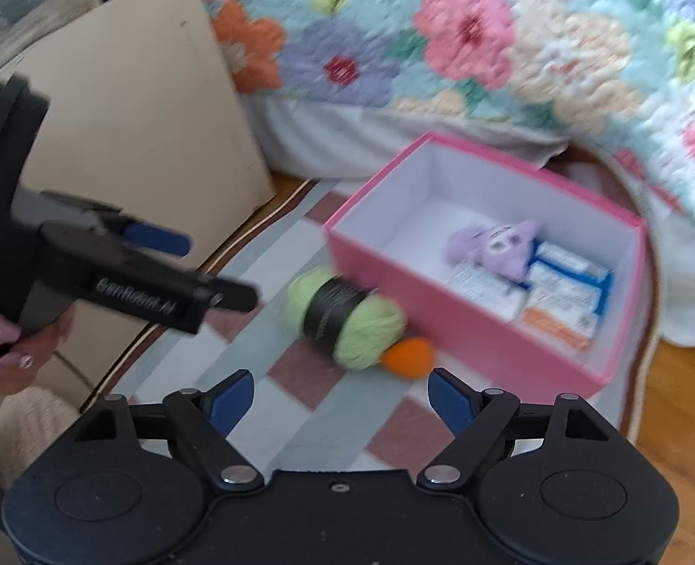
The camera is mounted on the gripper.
Does point column 135, row 305 lie beyond 10 in of the camera? No
Does point column 350, row 410 lie beyond 30 in of the camera? No
Does point column 554, row 77 lie beyond 20 in of the camera? No
Does point column 489, row 208 lie beyond 20 in of the camera? No
Does point column 451, row 349 lie beyond 20 in of the camera? No
Does point column 277, row 105 lie beyond 10 in of the camera? Yes
